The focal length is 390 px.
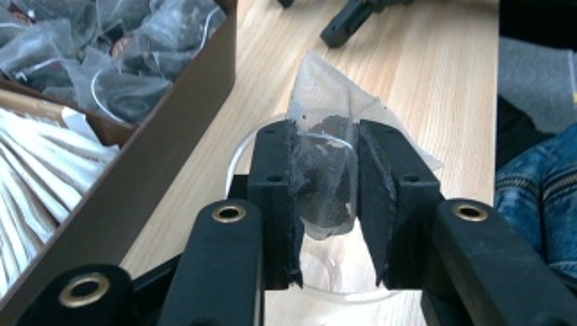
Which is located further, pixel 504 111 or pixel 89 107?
pixel 504 111

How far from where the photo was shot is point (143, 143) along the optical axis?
173 mm

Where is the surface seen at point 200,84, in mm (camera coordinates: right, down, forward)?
(-48, -42, 211)

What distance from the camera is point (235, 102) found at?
10.49 inches

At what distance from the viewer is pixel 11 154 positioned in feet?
0.538

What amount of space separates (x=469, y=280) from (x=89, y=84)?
19.3 centimetres

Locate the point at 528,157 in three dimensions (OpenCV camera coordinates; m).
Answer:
(0.184, -0.004, 0.291)

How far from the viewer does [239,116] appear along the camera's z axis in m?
0.259

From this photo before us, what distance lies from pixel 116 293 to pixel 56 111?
14.9 centimetres

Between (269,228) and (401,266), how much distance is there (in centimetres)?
3.1

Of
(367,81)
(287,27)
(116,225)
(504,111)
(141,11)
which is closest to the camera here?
(116,225)

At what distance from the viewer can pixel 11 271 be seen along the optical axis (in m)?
0.143

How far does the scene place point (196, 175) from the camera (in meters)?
0.229

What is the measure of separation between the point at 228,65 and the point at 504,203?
0.205m

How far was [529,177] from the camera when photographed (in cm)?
26.9

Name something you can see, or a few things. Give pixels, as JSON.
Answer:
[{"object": "cup", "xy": [314, 294]}, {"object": "mesh tea bag", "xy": [323, 171]}]

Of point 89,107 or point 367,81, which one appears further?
point 367,81

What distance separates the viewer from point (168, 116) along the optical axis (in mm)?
188
